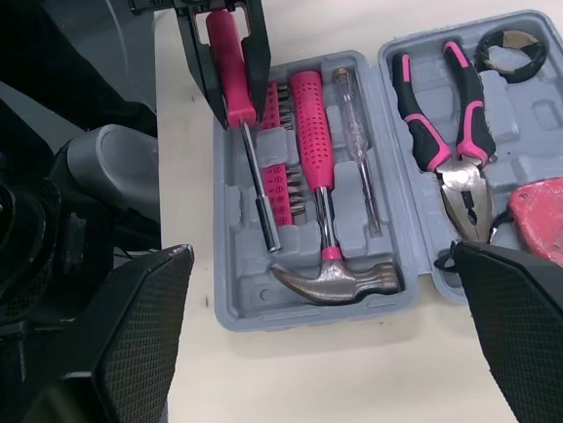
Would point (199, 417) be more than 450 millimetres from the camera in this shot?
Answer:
no
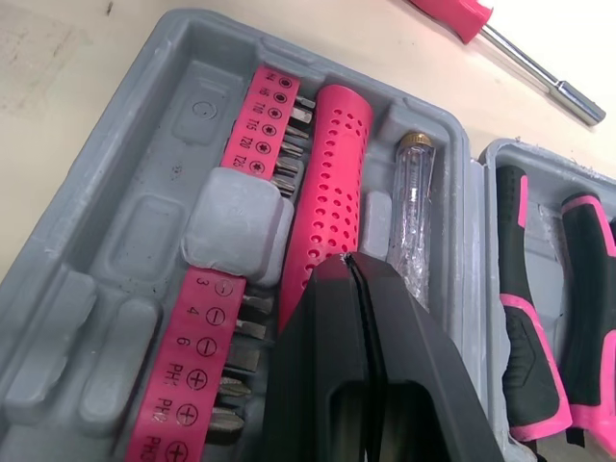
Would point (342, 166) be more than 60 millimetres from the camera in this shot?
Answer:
yes
